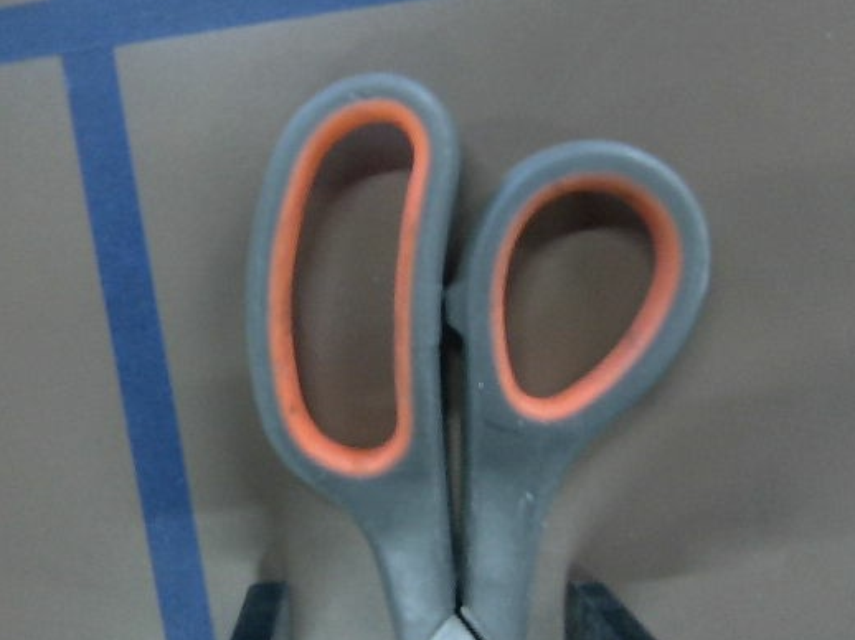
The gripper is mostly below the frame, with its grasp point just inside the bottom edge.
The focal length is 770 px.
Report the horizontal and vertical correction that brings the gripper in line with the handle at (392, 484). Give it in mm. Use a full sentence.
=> Lining up the fingers on the handle at (392, 484) means moving them 8 millimeters to the left and 36 millimeters up.
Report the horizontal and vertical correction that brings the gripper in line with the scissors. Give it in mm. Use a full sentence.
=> Lining up the fingers on the scissors means moving them 4 millimeters to the right and 12 millimeters up.
